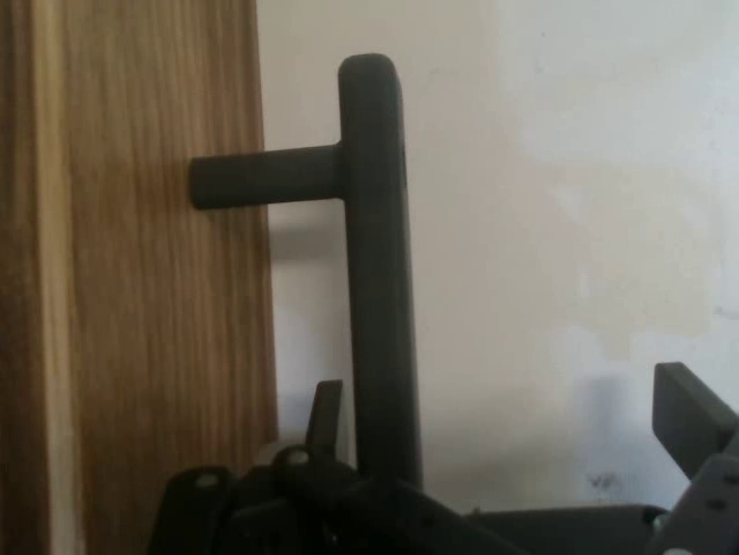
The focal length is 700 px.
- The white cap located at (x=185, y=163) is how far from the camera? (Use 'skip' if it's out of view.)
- skip
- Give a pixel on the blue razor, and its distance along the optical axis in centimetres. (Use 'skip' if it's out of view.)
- skip
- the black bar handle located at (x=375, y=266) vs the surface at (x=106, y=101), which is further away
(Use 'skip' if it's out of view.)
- The black bar handle located at (x=375, y=266)
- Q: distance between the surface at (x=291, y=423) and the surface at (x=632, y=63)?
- 16.2 cm
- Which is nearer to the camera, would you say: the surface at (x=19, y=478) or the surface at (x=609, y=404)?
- The surface at (x=19, y=478)
